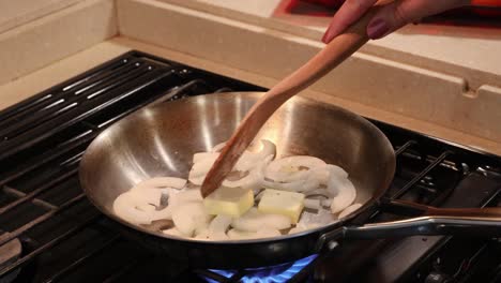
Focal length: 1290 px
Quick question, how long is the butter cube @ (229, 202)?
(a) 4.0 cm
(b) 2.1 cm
a
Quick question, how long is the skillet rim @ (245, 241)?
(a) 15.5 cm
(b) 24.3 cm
b
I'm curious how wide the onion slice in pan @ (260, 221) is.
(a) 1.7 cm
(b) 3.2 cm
a
